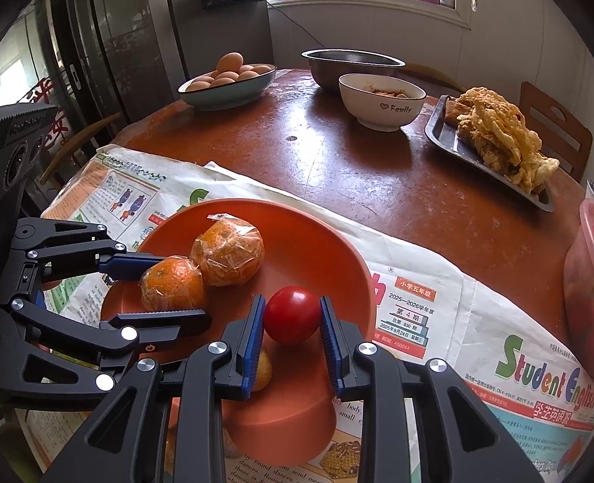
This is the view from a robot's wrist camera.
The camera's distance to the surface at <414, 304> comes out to thirteen centimetres.
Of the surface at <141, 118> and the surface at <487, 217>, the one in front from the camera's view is the surface at <487, 217>.
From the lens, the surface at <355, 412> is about ten centimetres away.
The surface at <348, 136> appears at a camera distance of twenty-six centimetres.
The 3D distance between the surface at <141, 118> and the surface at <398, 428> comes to one hundred eighteen centimetres.
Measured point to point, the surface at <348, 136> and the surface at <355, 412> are twenty-seven centimetres apart.
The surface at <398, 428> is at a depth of four centimetres.
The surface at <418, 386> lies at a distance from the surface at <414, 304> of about eight centimetres.
